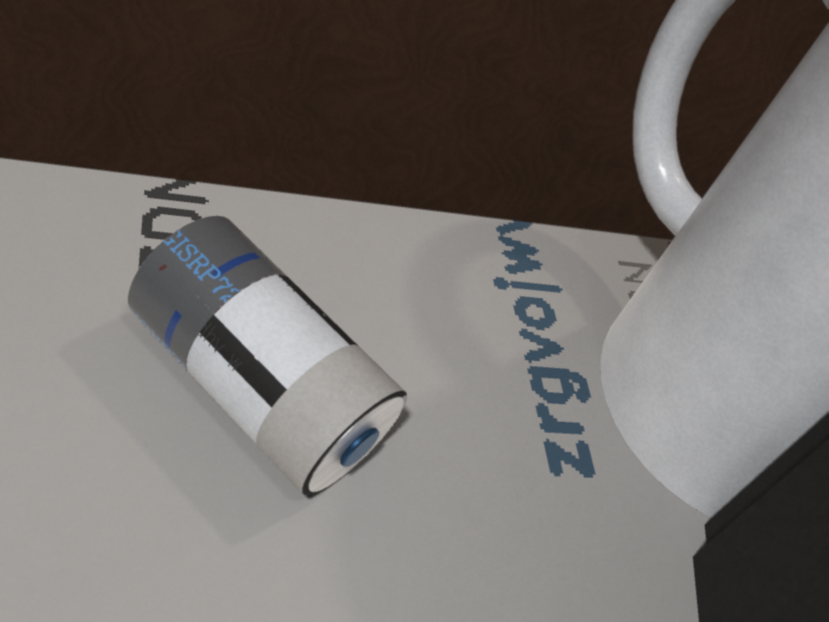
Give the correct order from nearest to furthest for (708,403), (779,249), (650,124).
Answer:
(779,249), (708,403), (650,124)

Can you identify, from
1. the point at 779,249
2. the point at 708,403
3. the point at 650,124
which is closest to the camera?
the point at 779,249

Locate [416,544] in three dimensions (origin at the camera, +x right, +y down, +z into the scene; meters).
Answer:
(0.000, 0.044, 0.184)

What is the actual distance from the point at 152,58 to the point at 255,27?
0.173ft

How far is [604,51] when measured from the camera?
0.501 metres

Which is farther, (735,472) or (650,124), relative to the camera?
(650,124)

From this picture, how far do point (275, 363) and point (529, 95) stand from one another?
378mm

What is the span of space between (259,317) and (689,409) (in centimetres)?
8.7

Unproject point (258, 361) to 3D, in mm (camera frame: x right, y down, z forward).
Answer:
(-27, 9, 171)

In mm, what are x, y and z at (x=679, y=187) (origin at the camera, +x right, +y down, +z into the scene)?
(61, -28, 226)

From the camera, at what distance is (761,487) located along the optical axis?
0.188 meters

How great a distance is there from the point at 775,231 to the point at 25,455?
136 mm

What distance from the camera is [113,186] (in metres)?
0.217

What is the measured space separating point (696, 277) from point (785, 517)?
0.047 meters

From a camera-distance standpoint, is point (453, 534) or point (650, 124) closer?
point (453, 534)

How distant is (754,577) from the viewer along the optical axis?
17.6cm

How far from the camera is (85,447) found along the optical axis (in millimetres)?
177

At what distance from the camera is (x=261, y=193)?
9.00 inches

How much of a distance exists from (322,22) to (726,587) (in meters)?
0.356

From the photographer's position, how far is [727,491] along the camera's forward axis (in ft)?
0.657

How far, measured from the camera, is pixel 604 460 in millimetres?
209

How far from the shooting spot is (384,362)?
8.20 inches
